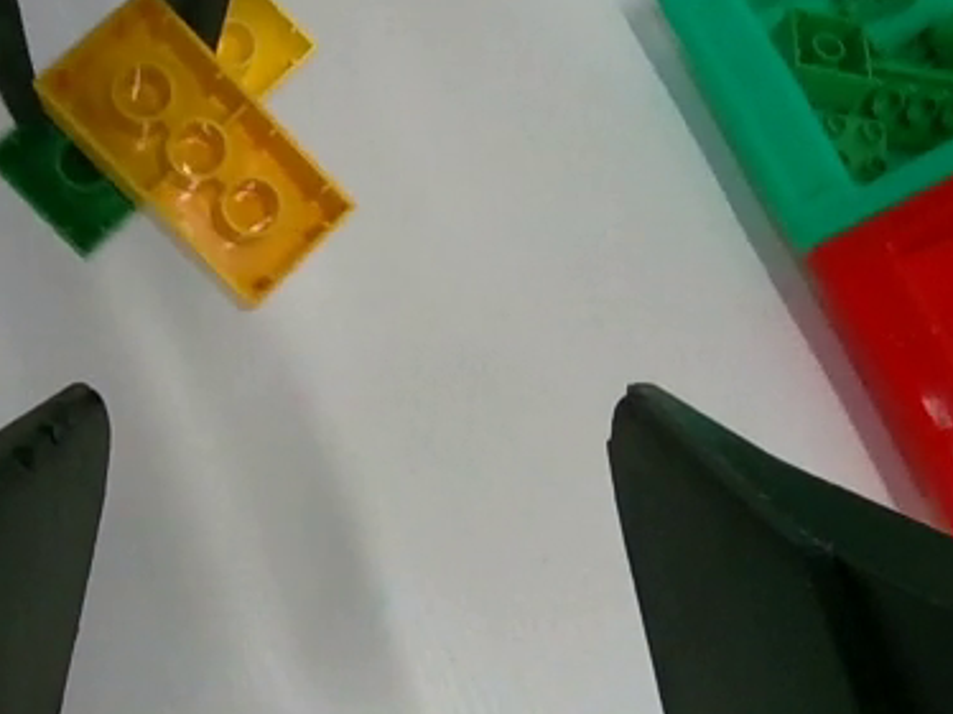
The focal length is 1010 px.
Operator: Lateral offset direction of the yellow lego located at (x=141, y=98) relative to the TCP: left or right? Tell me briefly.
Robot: Should be left.
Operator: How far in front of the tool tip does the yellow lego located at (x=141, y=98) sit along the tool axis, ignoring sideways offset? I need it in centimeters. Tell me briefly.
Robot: 8.6 centimetres.
